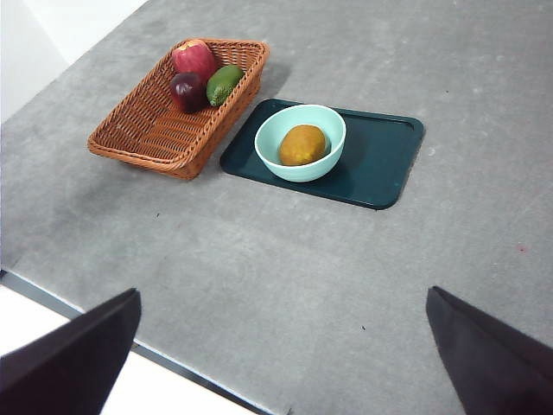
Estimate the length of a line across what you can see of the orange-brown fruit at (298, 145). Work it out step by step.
Real size ~ 6.4 cm
Opposite edges: (279, 147), (326, 143)
Size in pixels = sqrt((326 - 279)**2 + (147 - 143)**2) = 47 px
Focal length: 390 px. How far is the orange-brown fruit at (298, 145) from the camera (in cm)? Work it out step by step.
Depth = focal length * real size / size in pixels = 390 * 6.4 / 47 = 53.1 cm
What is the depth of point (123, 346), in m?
0.11
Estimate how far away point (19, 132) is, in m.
0.75
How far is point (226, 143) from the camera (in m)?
0.62
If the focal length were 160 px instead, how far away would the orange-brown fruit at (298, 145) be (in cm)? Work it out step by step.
Depth = focal length * real size / size in pixels = 160 * 6.4 / 47 = 21.8 cm
